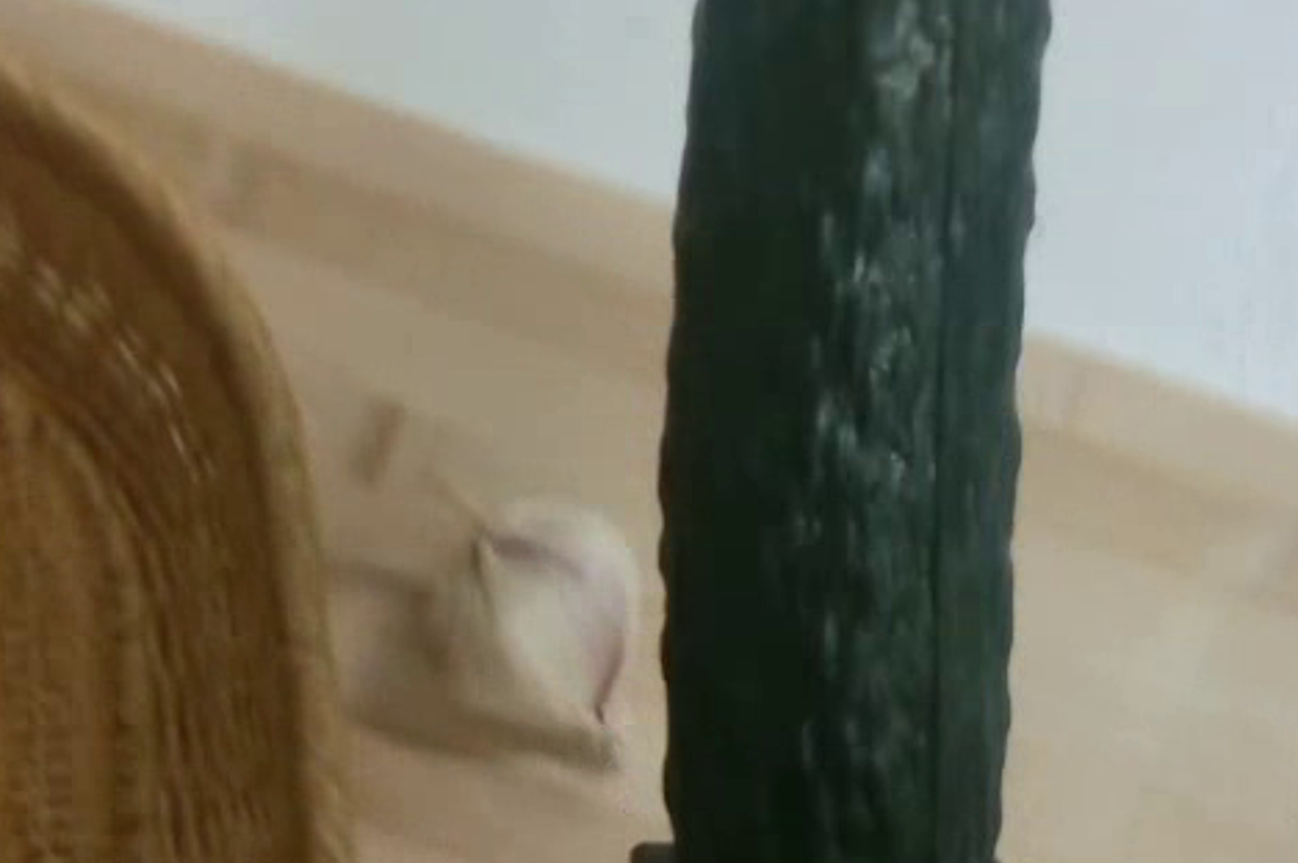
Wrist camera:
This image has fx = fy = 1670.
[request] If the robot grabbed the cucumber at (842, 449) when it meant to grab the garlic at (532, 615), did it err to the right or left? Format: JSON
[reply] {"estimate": "right"}
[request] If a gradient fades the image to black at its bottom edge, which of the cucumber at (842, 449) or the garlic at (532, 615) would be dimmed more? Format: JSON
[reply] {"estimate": "the garlic"}
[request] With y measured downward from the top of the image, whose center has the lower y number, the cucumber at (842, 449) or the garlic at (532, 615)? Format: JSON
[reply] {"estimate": "the cucumber"}
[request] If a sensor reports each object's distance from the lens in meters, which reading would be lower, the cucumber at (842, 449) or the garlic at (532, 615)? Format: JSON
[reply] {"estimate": "the cucumber"}
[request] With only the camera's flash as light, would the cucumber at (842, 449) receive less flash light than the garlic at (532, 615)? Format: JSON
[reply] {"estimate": "no"}
